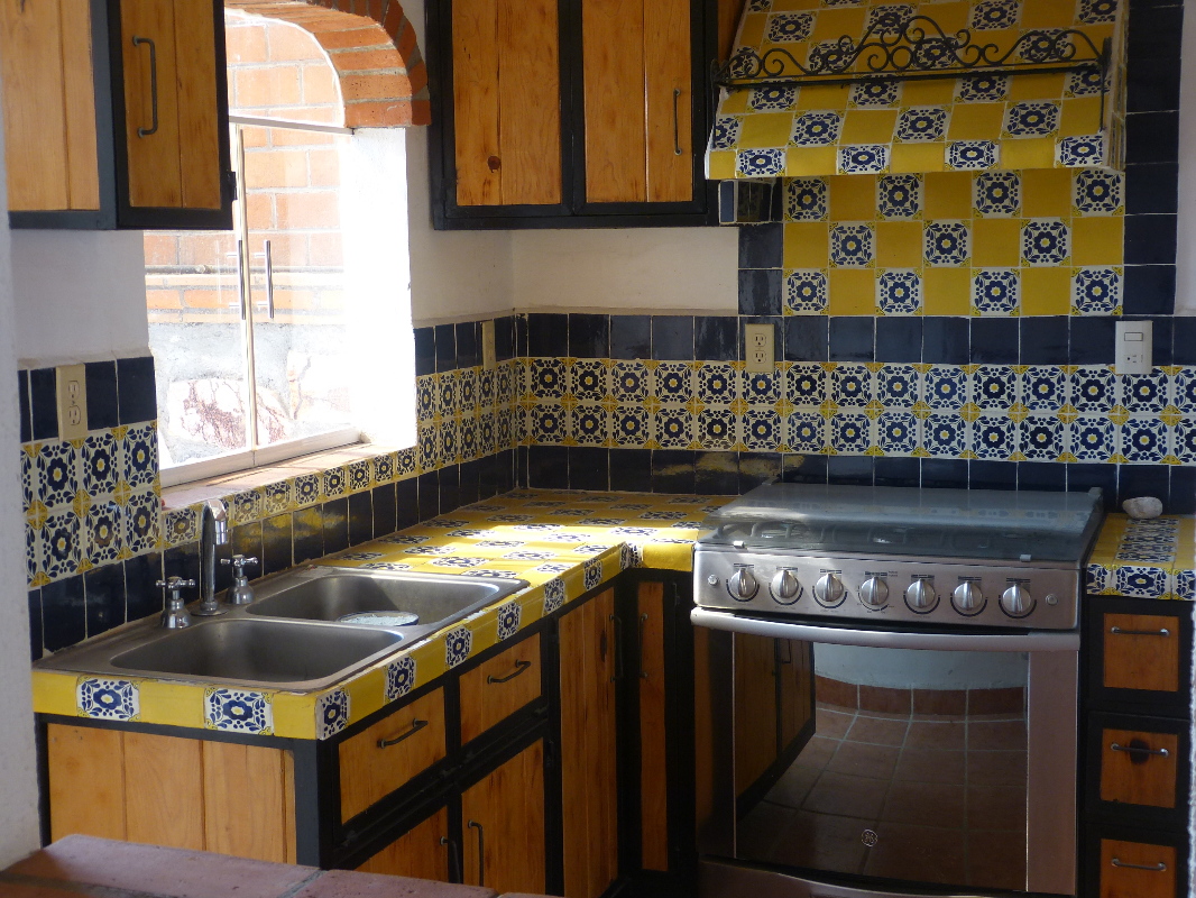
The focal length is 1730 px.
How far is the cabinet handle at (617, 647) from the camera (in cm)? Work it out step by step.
Edge pixels: (614, 613), (617, 680)
True size ≈ 13.5 cm
Size in the image = √((617 - 614)² + (680 - 613)²) = 67 px
Depth = focal length · true size / size in the image = 1730 · 13.5 / 67 = 348.6 cm
